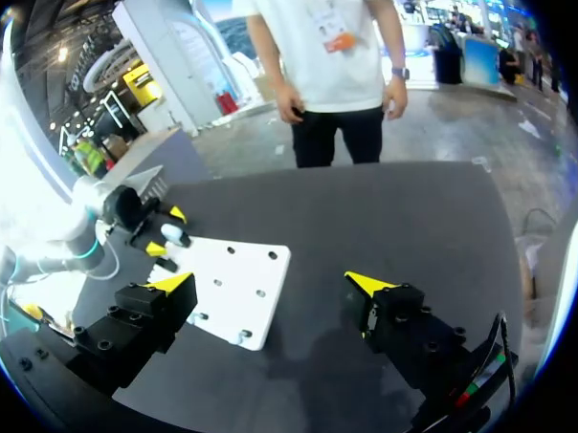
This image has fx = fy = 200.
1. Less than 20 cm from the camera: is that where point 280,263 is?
No
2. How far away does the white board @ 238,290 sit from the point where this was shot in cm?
28.2 cm
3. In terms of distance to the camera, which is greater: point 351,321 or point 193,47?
Point 193,47
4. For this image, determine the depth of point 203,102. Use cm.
296.9 cm
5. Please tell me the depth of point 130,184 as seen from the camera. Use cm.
67.9 cm
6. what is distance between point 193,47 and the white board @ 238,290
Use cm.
383.4 cm
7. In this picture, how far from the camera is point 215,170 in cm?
212.6 cm
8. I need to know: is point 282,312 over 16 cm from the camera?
Yes
